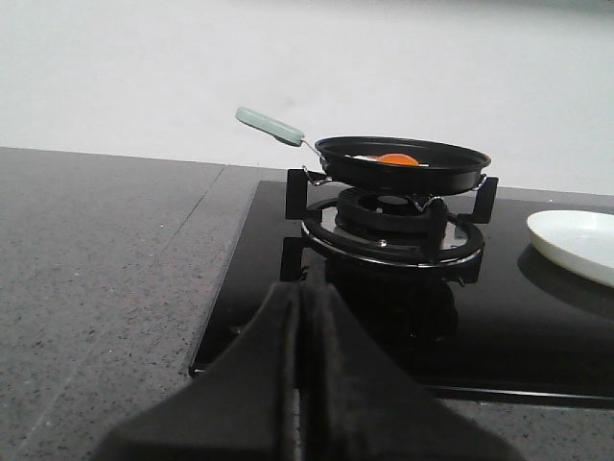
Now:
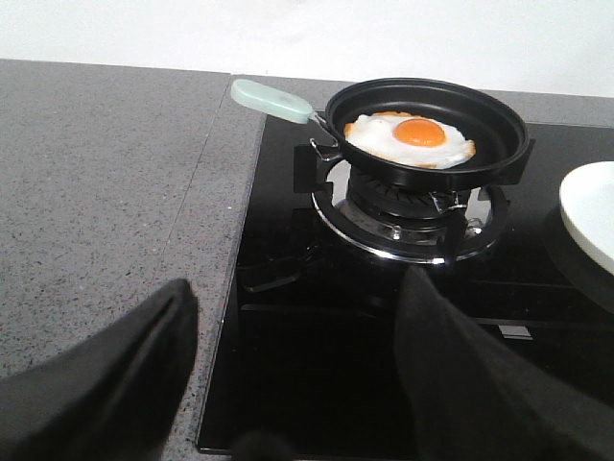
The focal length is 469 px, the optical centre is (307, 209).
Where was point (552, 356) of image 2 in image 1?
[541, 327]
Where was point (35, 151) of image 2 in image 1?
[41, 196]
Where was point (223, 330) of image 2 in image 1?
[216, 302]
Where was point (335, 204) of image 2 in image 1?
[324, 227]
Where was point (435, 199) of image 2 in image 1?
[415, 202]
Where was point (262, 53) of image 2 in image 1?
[255, 147]
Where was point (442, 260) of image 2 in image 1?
[427, 264]
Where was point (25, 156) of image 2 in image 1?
[30, 198]
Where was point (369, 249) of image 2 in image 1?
[359, 256]
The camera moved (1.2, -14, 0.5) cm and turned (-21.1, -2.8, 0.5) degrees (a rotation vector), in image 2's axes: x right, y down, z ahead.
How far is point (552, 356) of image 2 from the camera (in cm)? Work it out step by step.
Same point in image 1: (541, 327)
Lens distortion: small
With the camera's turn undone = (541, 327) rotated by (21.1, 2.8, -0.5) degrees = (565, 150)
Disparity in y = 150 - 356 = -206 px
Pixels from centre = 150 - 209 = -59 px
Depth = (focal length × move down - pixels from centre × move ahead) / disparity = (469 × (-14) - (-59) × 0.5) / (-206) = (-6566 - (-29.5)) / (-206) = -6536.5 / (-206) = 31.7 cm
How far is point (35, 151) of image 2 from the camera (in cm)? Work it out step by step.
Same point in image 1: (41, 196)
Lens distortion: small
With the camera's turn undone = (41, 196) rotated by (21.1, 2.8, -0.5) degrees = (50, 18)
Disparity in y = 18 - 151 = -133 px
Pixels from centre = 18 - 209 = -191 px
Depth = (focal length × move down - pixels from centre × move ahead) / disparity = (469 × (-14) - (-191) × 0.5) / (-133) = (-6566 - (-95.5)) / (-133) = -6470.5 / (-133) = 48.7 cm
